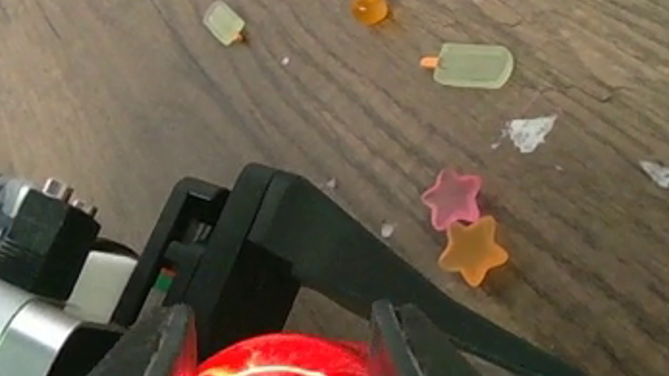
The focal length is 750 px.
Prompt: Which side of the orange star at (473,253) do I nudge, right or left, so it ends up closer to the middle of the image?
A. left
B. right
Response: B.

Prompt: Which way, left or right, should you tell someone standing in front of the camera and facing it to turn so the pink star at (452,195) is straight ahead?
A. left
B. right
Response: A.

